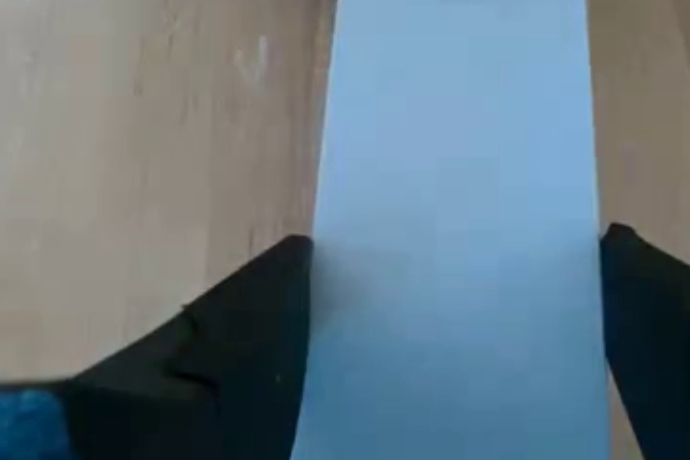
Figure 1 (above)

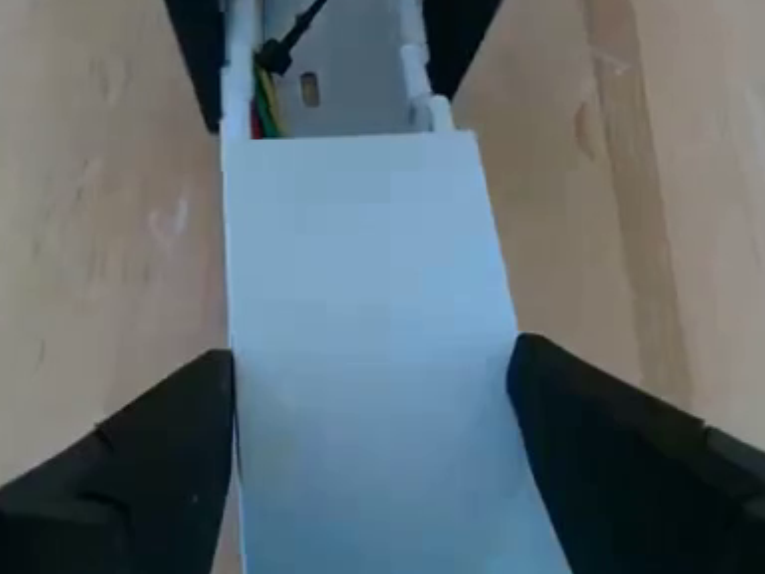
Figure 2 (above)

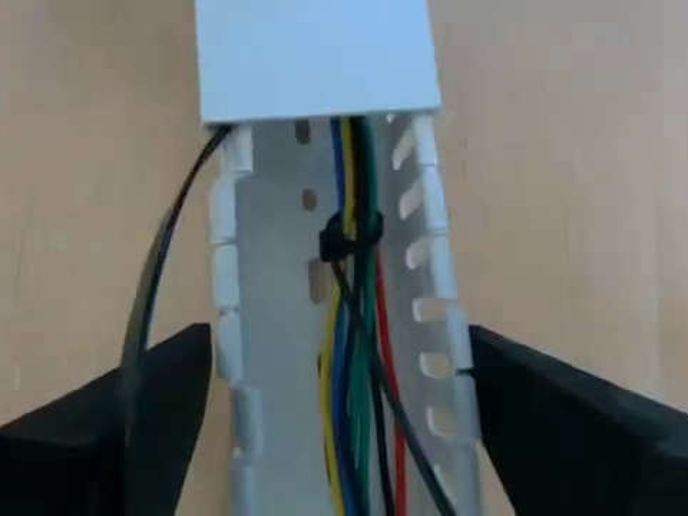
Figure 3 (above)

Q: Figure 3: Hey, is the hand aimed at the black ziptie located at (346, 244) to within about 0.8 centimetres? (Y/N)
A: N
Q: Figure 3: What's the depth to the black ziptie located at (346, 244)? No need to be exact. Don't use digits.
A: twelve centimetres
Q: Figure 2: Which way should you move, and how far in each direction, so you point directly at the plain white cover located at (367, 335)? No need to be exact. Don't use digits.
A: left zero centimetres and up one centimetre
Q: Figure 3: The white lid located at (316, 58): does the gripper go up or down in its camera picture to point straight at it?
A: up
